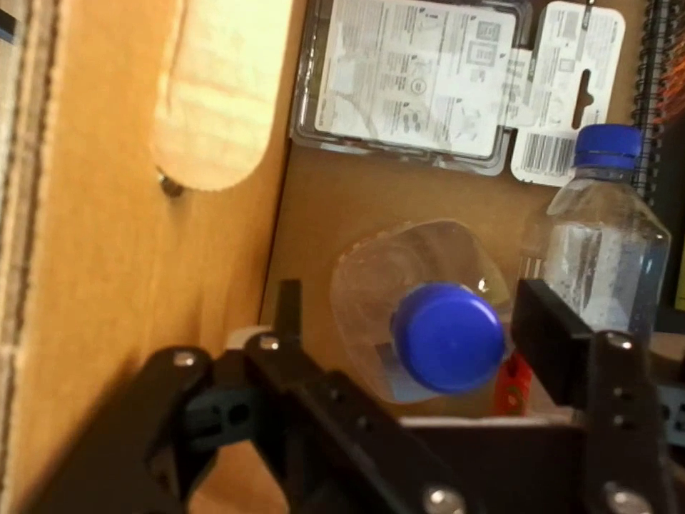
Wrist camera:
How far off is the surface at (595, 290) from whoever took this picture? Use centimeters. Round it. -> 27 cm
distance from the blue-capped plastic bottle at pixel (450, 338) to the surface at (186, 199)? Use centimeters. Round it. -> 8 cm
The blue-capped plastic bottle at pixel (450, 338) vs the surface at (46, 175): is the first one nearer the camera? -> no
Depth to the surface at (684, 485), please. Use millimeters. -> 80 mm
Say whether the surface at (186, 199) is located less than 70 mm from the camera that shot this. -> no
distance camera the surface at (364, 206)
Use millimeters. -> 325 mm
